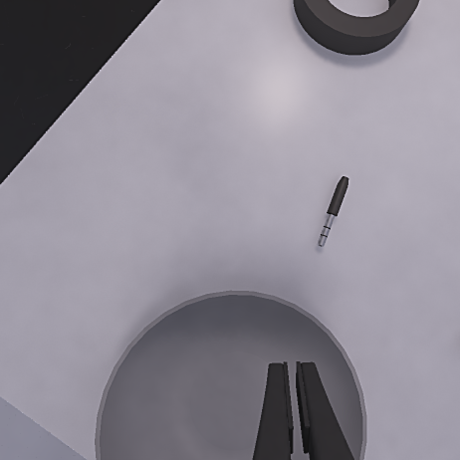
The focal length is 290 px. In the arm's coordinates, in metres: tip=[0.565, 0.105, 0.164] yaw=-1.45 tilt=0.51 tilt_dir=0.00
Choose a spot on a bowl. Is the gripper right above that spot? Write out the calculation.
Bowl: pixel (220, 380)
Going straight down, the gripper lands at: (271, 320)
Offset right in the image: about -0.041 m
Offset up in the image: about -0.048 m
Image right, in the arm's axes = (cos(yaw), sin(yaw)) = (cos(-1.45), sin(-1.45)) = (0.121, -0.993)
Image up, in the arm's axes = (-sin(yaw), cos(yaw)) = (0.993, 0.121)
Move = offset right * image right + offset up * image up = -0.041 * (0.121, -0.993) + (-0.048) * (0.993, 0.121) = (-0.053, 0.035) m
New position = tip + move = (0.565, 0.105) + (-0.053, 0.035) = (0.512, 0.140) m
Distance to move = sqrt((-0.053)^2 + 0.035^2) = 0.064 m
Lined up (within 0.02 m)? 0.064 >= 0.02, so no
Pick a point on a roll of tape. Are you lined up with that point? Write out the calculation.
Roll of tape: pixel (354, 29)
Going straight down, the gripper lands at: (271, 320)
Offset right in the image: about 0.080 m
Offset up in the image: about 0.244 m
Image right, in the arm's axes = (cos(yaw), sin(yaw)) = (cos(-1.45), sin(-1.45)) = (0.121, -0.993)
Image up, in the arm's axes = (-sin(yaw), cos(yaw)) = (0.993, 0.121)
Move = offset right * image right + offset up * image up = 0.080 * (0.121, -0.993) + 0.244 * (0.993, 0.121) = (0.252, -0.050) m
New position = tip + move = (0.565, 0.105) + (0.252, -0.050) = (0.817, 0.055) m
Distance to move = sqrt(0.252^2 + (-0.050)^2) = 0.257 m
Lined up (within 0.02 m)? 0.257 >= 0.02, so no
